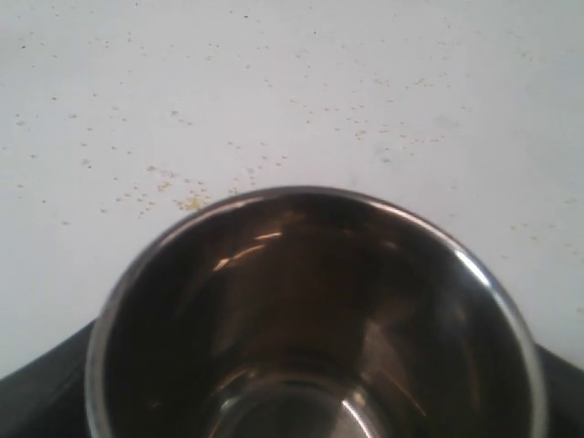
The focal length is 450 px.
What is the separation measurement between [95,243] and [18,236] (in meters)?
0.03

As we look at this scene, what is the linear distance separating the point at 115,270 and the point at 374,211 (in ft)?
0.41

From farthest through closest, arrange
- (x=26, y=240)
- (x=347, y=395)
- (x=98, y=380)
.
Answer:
(x=26, y=240)
(x=347, y=395)
(x=98, y=380)

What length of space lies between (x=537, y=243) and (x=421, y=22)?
22.8cm

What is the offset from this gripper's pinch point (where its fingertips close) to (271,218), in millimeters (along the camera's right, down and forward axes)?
(-6, -27, -14)

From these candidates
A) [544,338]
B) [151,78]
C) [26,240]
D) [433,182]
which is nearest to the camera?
[544,338]

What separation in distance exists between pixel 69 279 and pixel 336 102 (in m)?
0.17

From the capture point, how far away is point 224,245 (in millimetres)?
102

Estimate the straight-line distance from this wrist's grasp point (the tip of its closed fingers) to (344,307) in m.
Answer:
0.01

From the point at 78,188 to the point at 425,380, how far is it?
0.18m

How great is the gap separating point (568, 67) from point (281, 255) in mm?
287

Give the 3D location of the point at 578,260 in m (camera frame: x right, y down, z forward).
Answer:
(0.119, 0.025, 0.187)

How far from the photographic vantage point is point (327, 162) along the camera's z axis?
232 millimetres

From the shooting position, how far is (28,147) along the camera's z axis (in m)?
0.25

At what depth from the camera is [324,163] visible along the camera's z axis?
232 millimetres

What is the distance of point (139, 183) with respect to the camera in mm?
222

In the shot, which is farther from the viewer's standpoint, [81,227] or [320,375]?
[81,227]

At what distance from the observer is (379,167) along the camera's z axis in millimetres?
231

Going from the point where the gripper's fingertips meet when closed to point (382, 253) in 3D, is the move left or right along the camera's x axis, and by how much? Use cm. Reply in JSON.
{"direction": "right", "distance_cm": 1.9}

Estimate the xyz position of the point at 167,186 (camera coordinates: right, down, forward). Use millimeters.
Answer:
(-60, -6, 220)

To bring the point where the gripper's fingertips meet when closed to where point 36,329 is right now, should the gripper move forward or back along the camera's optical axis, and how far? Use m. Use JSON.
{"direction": "forward", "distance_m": 0.043}

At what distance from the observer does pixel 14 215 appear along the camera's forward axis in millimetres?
206

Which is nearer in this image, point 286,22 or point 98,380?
point 98,380

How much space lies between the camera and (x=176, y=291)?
0.10 meters

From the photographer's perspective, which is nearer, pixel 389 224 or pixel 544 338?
pixel 389 224

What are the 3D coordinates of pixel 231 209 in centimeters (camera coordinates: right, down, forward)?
(-1.3, 0.2, 9.9)

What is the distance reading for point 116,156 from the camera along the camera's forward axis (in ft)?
0.78
